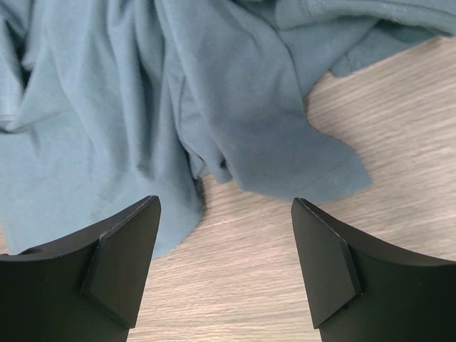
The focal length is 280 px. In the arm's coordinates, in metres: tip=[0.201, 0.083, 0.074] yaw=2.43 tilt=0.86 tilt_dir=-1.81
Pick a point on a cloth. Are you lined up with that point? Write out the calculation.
Cloth: at (130, 99)
Spot straight below the gripper: (244, 195)
Gap right in the picture ≈ -0.078 m
Gap up in the picture ≈ 0.060 m
Picture right, in the arm's axes = (cos(yaw), sin(yaw)) = (cos(2.43), sin(2.43)) = (-0.757, 0.653)
Picture up, in the arm's axes = (-sin(yaw), cos(yaw)) = (-0.653, -0.757)
Move = gap right * picture right + gap up * picture up = -0.078 * (-0.757, 0.653) + 0.060 * (-0.653, -0.757) = (0.020, -0.096) m
New position = tip + move = (0.201, 0.083) + (0.020, -0.096) = (0.221, -0.013) m
Length of the move = sqrt(0.020^2 + (-0.096)^2) = 0.098 m
Lined up (within 0.02 m)? 0.098 >= 0.02, so no
